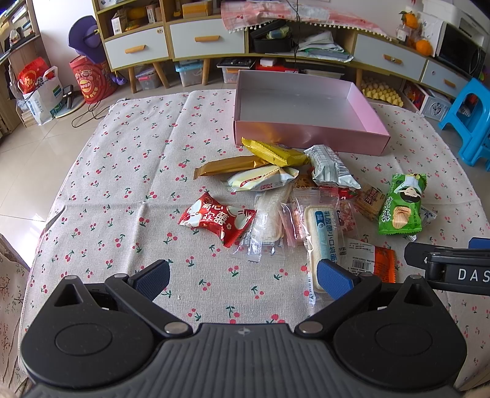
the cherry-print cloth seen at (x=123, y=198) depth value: 28 centimetres
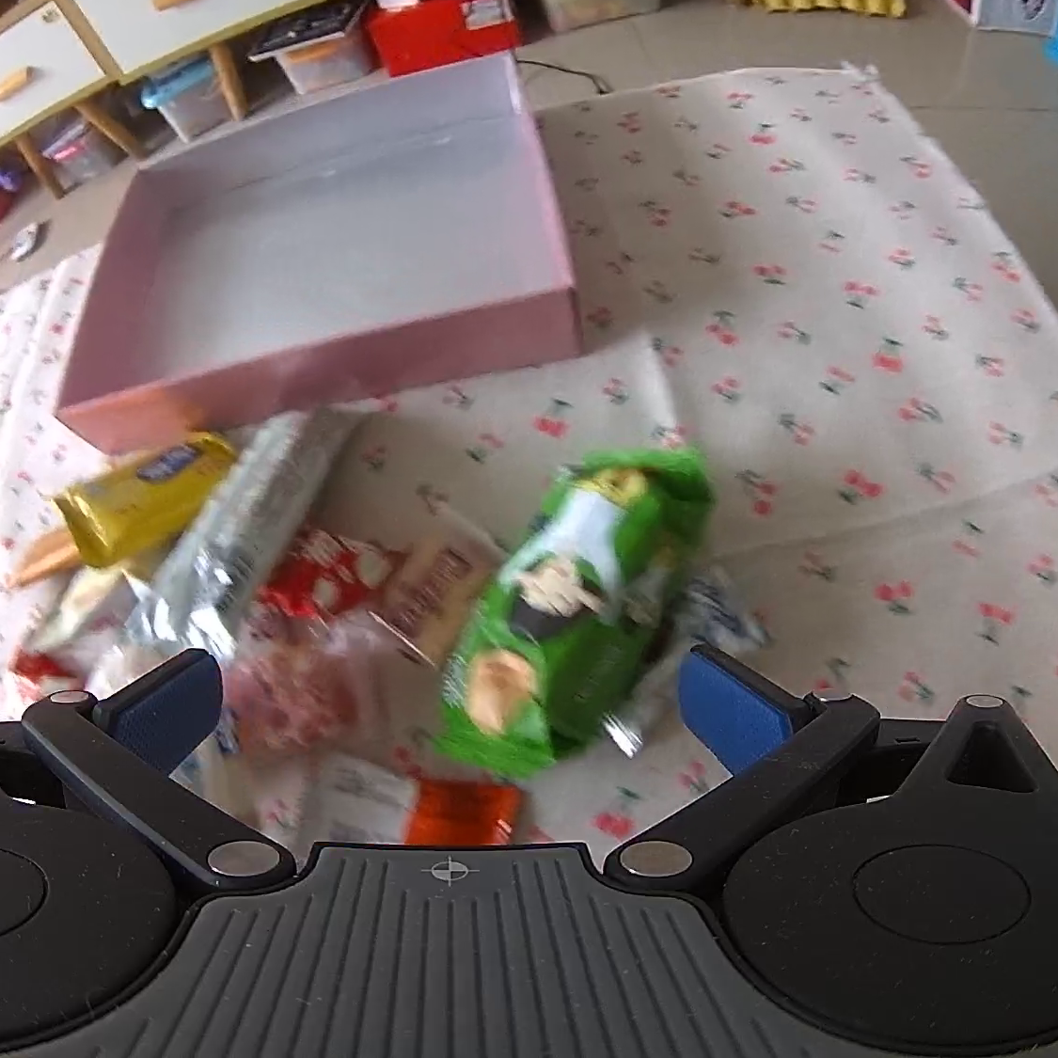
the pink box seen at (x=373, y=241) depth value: 36 centimetres
